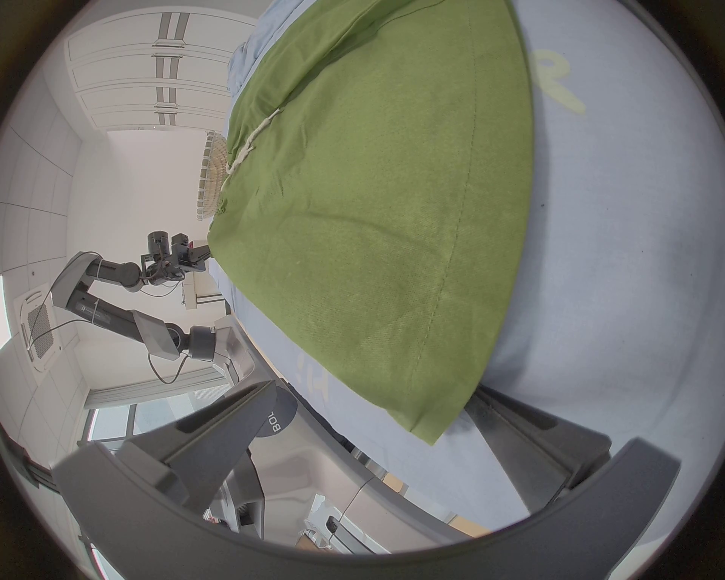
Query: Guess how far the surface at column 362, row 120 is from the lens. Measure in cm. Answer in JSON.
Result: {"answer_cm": 8.3}
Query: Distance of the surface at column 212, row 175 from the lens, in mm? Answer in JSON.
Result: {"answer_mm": 349}
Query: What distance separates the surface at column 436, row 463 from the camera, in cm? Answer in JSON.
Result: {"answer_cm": 7.5}
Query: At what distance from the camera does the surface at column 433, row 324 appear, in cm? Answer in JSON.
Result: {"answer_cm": 7.0}
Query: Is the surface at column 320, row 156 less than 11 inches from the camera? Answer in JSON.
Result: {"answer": true}
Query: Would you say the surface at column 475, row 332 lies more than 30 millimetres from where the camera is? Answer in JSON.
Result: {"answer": true}
